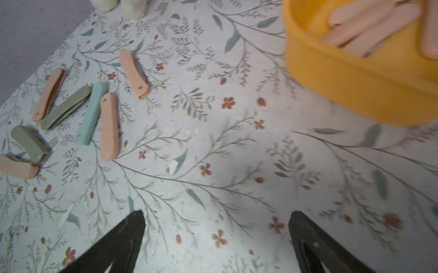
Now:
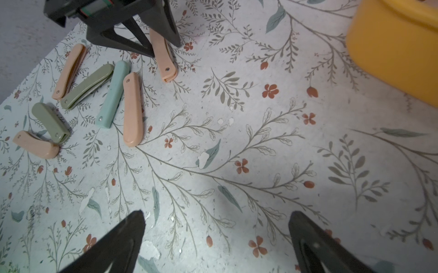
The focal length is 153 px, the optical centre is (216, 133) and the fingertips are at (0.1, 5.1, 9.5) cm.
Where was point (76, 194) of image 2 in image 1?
[56, 210]
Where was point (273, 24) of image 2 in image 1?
[230, 46]
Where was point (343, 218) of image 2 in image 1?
[286, 206]
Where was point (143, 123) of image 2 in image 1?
[119, 138]
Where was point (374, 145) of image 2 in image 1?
[308, 143]
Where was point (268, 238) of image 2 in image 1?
[227, 230]
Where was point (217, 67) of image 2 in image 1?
[184, 84]
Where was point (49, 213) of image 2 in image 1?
[28, 232]
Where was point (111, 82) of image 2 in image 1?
[89, 102]
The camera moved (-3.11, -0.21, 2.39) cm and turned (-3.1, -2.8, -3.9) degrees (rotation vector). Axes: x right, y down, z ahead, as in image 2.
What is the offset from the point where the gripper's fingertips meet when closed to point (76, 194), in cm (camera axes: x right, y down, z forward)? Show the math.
Same point in image 1: (56, 210)
Lens distortion: small
Without the rotation = (56, 210) rotated by (3.1, 2.8, 3.9) degrees = (70, 187)
Disparity in y = 187 - 194 = -7 px, too small to triangulate
Estimated depth ~ 19.4 cm
Right of the camera ~ -17.8 cm
Down from the camera ~ 7.2 cm
From the fingertips = (right, down, depth) - fingertips = (-17.8, 7.2, 19.4) - (0.1, 5.1, 9.5) = (-17.9, 2.1, 9.9) cm
Between the fingers? no
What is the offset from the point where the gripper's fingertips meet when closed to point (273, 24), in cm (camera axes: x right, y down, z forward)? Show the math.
Same point in image 1: (230, 46)
Lens distortion: small
Without the rotation = (230, 46) rotated by (3.1, 2.8, 3.9) degrees = (245, 36)
Disparity in x = 245 - 273 = -28 px
Pixels from centre = 245 - 216 = 29 px
Depth = (focal length * move right - pixels from centre * move ahead) / disparity = (153 * (-3.11) - 29 * 2.39) / (-28) = (-475.83 - 69.31) / (-28) = -545.14 / (-28) = 19.5 cm
Right of the camera ~ 7.2 cm
Down from the camera ~ -13.0 cm
From the fingertips = (right, down, depth) - fingertips = (7.2, -13.0, 19.5) - (0.1, 5.1, 9.5) = (7.1, -18.1, 10.0) cm
Between the fingers? no
